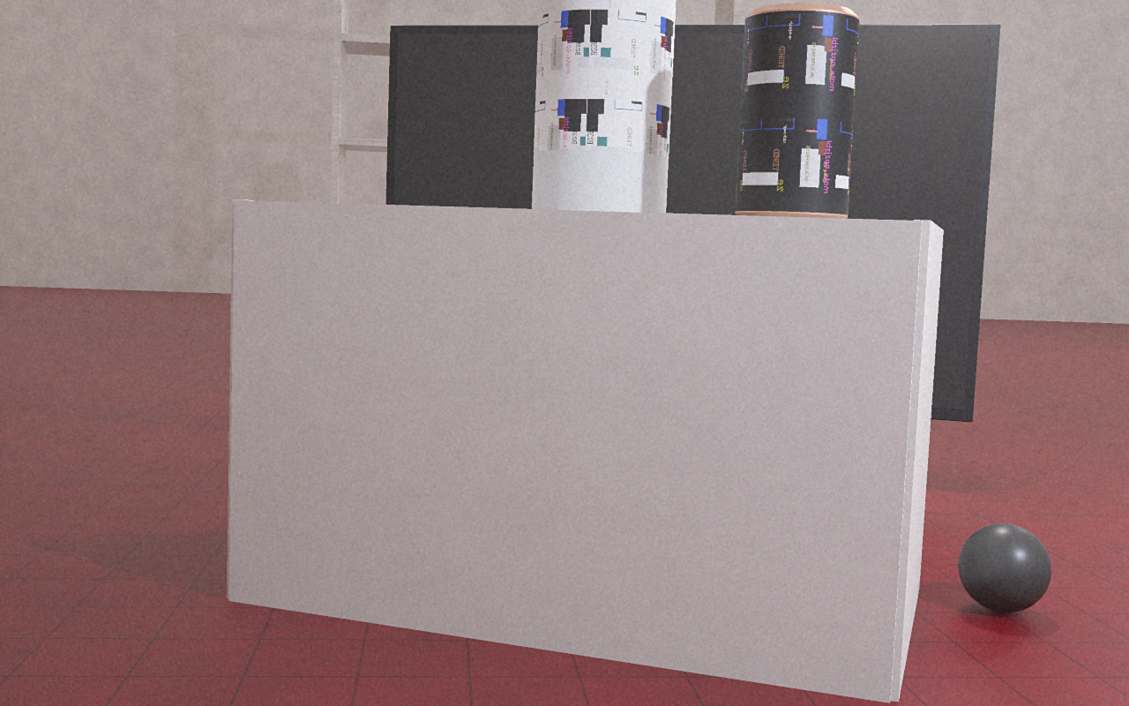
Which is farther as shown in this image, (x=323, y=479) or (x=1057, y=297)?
(x=1057, y=297)

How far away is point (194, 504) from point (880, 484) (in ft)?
1.987

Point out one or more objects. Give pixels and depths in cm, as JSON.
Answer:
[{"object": "can", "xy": [796, 110], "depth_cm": 68.1}]

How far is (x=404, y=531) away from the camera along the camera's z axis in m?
0.696

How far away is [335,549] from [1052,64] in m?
4.392

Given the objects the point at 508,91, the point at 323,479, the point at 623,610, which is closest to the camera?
the point at 623,610

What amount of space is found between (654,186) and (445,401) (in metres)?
0.200

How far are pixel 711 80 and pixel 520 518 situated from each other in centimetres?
64.7

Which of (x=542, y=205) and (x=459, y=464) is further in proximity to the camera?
(x=542, y=205)

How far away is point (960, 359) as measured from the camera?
3.774 ft

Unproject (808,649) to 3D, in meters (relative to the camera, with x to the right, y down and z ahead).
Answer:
(0.126, 0.153, 0.624)

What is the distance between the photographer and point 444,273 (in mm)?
675

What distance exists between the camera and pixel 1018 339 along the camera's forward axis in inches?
135.77

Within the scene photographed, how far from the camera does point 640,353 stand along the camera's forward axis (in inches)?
25.26

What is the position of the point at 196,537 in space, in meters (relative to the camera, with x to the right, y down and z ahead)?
(-0.271, 0.135, 0.888)

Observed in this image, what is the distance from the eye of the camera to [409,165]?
4.138 feet

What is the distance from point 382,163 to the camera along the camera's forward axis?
4256mm

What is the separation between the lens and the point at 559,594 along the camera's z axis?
0.667 m
